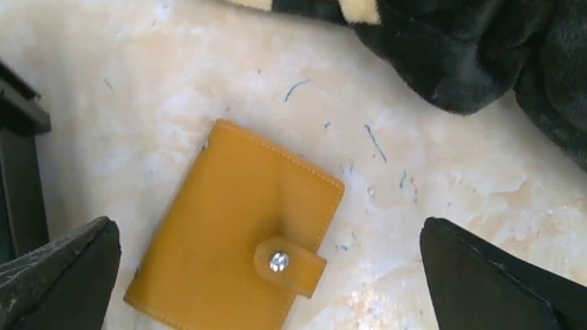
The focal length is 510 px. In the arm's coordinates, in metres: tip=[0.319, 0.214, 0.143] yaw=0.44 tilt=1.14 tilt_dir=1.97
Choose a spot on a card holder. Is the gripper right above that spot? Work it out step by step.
Card holder: pixel (232, 262)
Going straight down, the gripper lands at: (257, 254)
Error right in the image: about -0.012 m
Error up in the image: about -0.003 m
Image right, in the arm's axes = (cos(yaw), sin(yaw)) = (cos(0.44), sin(0.44)) = (0.905, 0.426)
Image up, in the arm's axes = (-sin(yaw), cos(yaw)) = (-0.426, 0.905)
Move = error right * image right + error up * image up = -0.012 * (0.905, 0.426) + (-0.003) * (-0.426, 0.905) = (-0.010, -0.008) m
Target = tip + move = (0.319, 0.214) + (-0.010, -0.008) = (0.309, 0.206) m
Distance to move = sqrt((-0.010)^2 + (-0.008)^2) = 0.013 m
Lined up (within 0.02 m)? 0.013 < 0.02, so yes
